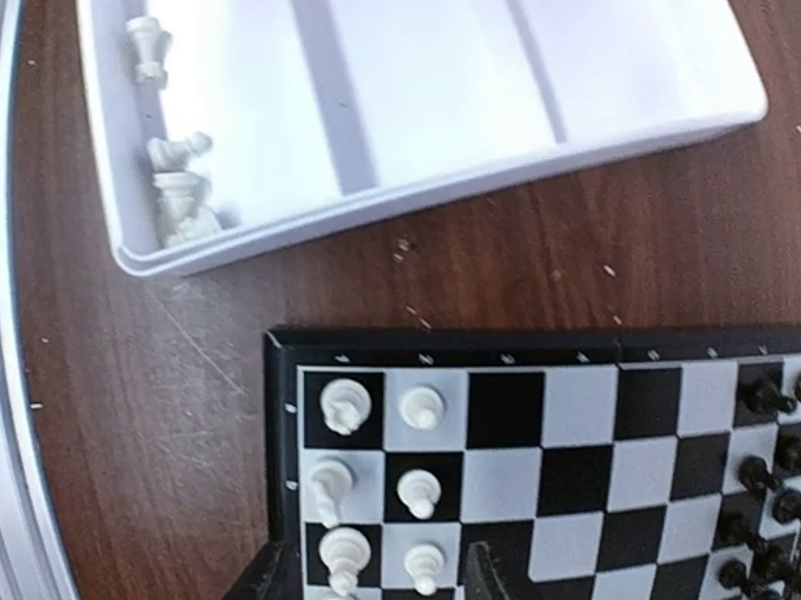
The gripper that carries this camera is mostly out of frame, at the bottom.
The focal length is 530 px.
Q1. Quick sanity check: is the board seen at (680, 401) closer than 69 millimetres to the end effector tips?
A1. no

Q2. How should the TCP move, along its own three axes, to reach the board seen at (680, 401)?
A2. right 129 millimetres, down 37 millimetres, forward 100 millimetres

